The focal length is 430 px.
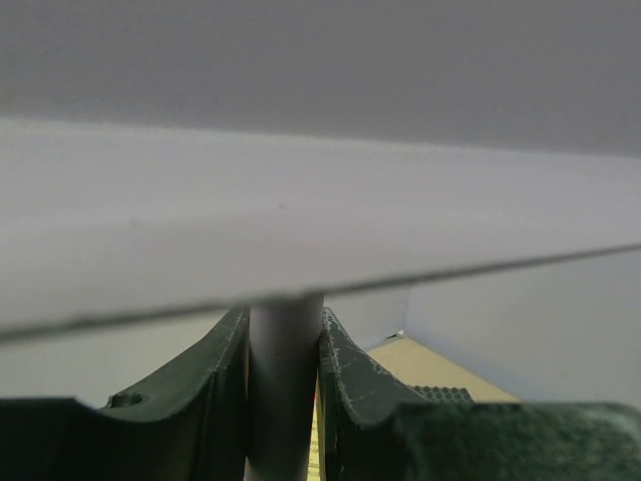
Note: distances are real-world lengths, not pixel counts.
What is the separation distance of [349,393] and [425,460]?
0.155 feet

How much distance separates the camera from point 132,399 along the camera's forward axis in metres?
0.07

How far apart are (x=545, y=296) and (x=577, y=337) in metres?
0.08

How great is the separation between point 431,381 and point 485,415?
775 mm

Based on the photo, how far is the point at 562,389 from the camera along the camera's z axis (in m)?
0.72

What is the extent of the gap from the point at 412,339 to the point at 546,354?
0.29 meters

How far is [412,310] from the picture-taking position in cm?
95.5

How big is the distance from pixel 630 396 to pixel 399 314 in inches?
16.55

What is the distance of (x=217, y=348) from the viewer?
0.10m

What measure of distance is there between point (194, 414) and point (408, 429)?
1.80 inches

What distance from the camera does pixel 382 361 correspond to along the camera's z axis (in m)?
0.80

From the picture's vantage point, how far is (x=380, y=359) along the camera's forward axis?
80.8 cm

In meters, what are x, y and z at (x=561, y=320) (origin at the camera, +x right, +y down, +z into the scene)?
(0.389, 0.130, 0.707)

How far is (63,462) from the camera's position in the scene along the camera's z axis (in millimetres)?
36

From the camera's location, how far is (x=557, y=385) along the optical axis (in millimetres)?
721

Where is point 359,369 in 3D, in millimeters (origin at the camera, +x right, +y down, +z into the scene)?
(8, 27, 90)

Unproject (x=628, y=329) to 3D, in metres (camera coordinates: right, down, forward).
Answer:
(0.446, 0.129, 0.634)

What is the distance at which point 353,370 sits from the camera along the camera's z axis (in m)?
0.09
